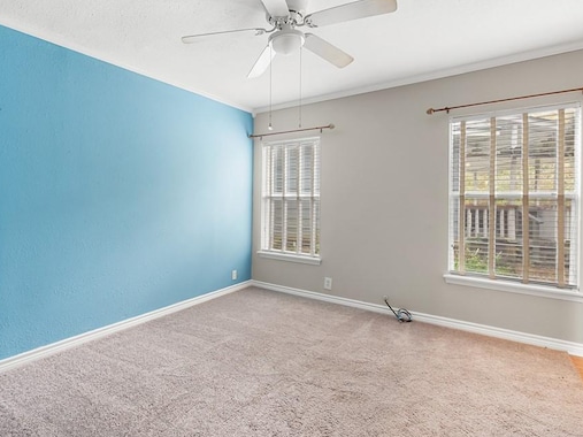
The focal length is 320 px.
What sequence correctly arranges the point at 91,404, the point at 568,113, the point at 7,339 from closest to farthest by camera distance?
the point at 91,404
the point at 7,339
the point at 568,113

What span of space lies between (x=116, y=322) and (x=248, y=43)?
2778 millimetres

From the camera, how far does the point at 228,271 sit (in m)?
4.30

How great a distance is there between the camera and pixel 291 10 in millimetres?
2082

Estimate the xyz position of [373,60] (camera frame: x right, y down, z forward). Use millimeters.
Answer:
(745, -1470, 3081)

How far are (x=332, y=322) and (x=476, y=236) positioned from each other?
1.64 metres

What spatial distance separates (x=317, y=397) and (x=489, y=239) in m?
2.26

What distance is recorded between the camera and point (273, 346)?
2.77 meters

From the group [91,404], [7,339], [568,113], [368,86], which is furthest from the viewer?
[368,86]

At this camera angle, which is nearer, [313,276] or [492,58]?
[492,58]

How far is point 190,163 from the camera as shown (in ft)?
12.1

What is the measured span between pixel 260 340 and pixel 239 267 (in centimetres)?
174

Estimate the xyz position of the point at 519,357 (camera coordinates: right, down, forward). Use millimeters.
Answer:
(1818, 1117, 2765)

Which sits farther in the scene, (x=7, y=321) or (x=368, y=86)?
(x=368, y=86)

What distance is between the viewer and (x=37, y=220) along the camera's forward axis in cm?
237

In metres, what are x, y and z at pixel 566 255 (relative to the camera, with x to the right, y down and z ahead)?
(2.32, 0.32, 2.95)

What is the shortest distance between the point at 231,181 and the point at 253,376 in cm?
265

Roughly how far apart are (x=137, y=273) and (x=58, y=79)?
183 centimetres

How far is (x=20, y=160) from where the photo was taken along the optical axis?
2268 mm

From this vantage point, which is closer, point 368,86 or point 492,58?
point 492,58

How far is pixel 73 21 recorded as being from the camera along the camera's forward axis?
2.26 metres

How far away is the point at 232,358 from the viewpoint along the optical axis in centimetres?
253

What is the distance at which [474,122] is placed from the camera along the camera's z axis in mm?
3270
